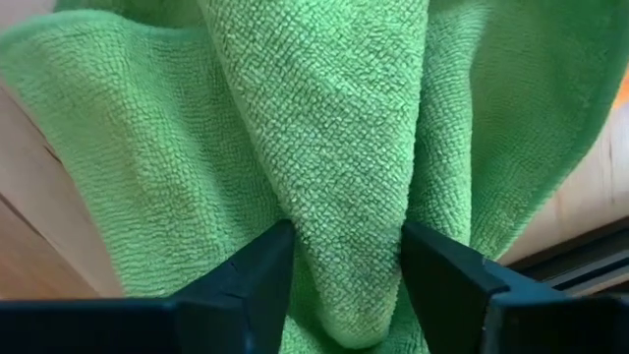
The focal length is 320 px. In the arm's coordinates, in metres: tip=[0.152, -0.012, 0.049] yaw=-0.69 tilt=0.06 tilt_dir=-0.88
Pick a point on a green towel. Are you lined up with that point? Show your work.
Green towel: pixel (350, 116)
Where the gripper would land: (350, 232)
Offset right in the image ≈ -0.002 m
Offset up in the image ≈ 0.040 m
Image right, in the arm's axes = (cos(yaw), sin(yaw)) = (cos(-0.69), sin(-0.69)) = (0.771, -0.637)
Image up, in the arm's axes = (-sin(yaw), cos(yaw)) = (0.637, 0.771)
Move = offset right · image right + offset up · image up = -0.002 · (0.771, -0.637) + 0.040 · (0.637, 0.771) = (0.024, 0.032) m
New position = tip + move = (0.152, -0.012) + (0.024, 0.032) = (0.176, 0.020) m
Length of the move = √(0.024² + 0.032²) = 0.040 m
Lined up (within 0.02 m)? 0.040 ≥ 0.02, so no
